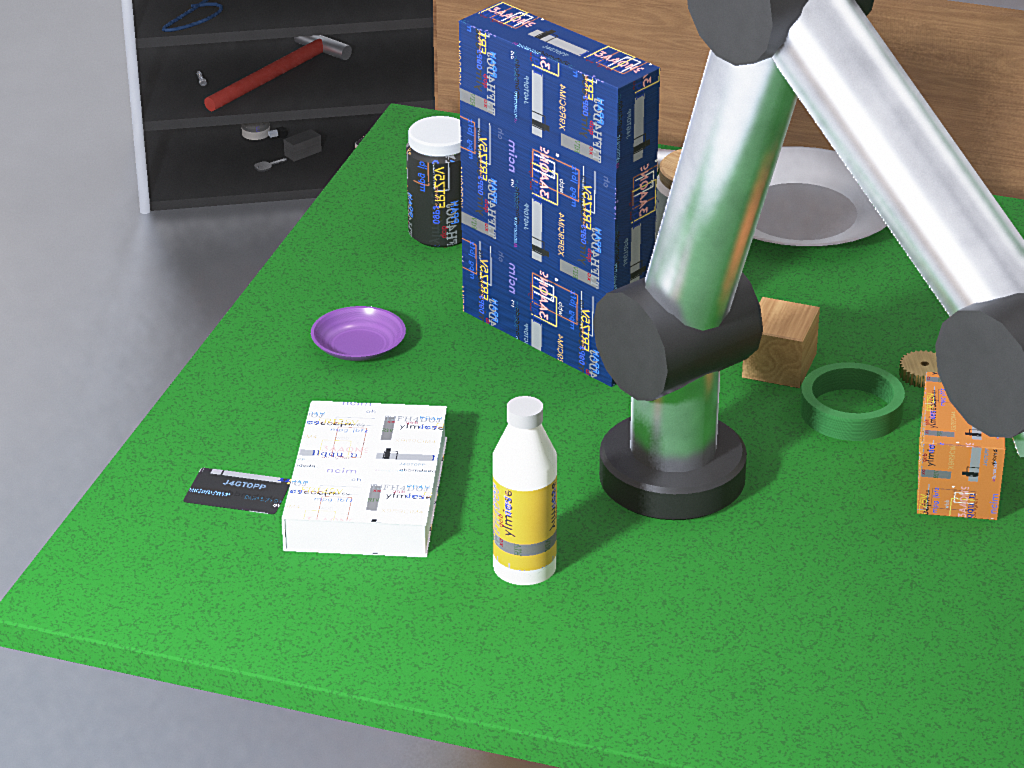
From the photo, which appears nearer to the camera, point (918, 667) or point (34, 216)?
point (918, 667)

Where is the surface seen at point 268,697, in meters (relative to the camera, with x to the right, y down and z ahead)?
(-0.199, 0.256, 2.215)

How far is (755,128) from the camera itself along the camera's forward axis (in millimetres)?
2132

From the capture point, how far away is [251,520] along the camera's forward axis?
2384mm

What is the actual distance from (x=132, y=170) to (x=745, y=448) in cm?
250.1

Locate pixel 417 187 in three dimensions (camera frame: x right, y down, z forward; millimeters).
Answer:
(-96, -199, 2741)

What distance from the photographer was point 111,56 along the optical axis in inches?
200.54

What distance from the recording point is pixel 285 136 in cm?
479.0

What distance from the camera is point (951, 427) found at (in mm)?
2367

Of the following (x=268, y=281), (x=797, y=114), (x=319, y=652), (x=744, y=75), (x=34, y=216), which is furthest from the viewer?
(x=34, y=216)

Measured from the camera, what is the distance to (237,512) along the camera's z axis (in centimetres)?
239.4

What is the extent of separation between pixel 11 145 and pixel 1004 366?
123.77 inches

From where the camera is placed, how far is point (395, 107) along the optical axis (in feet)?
9.955

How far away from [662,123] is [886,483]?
849 mm

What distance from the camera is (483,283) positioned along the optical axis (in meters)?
2.632

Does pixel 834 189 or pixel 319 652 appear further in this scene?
pixel 834 189

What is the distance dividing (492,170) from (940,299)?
660 mm
